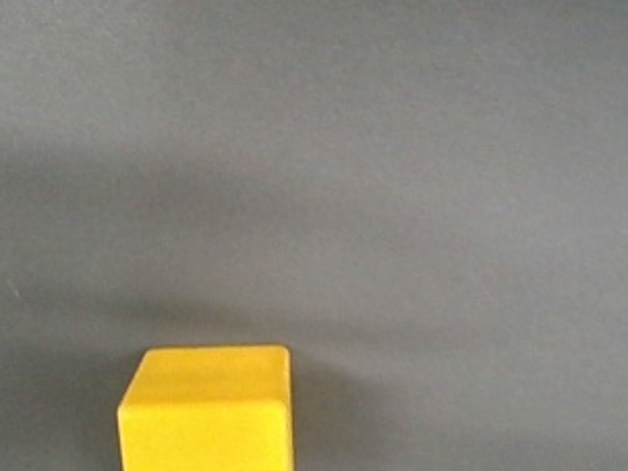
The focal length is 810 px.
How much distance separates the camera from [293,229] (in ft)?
0.880

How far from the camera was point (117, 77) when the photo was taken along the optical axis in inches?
10.07

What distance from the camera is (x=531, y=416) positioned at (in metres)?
0.285

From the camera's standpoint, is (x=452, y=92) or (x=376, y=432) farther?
(x=376, y=432)

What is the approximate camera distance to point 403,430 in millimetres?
285

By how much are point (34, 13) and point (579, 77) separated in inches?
6.86

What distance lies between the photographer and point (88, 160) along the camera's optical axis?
26.1cm

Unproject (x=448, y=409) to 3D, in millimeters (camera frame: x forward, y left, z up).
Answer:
(284, -47, -62)

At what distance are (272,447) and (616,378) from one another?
0.130 meters

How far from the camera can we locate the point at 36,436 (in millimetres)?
281

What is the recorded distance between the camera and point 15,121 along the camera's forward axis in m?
0.257

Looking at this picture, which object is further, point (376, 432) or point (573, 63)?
point (376, 432)

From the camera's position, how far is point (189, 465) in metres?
0.230

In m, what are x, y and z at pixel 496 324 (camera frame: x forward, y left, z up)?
(0.278, -0.063, -0.031)

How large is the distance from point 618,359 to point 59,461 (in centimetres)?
20.2

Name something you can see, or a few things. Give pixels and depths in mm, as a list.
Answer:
- block [210,445]: 229 mm

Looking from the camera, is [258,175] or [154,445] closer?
[154,445]

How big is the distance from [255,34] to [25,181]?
0.293 ft
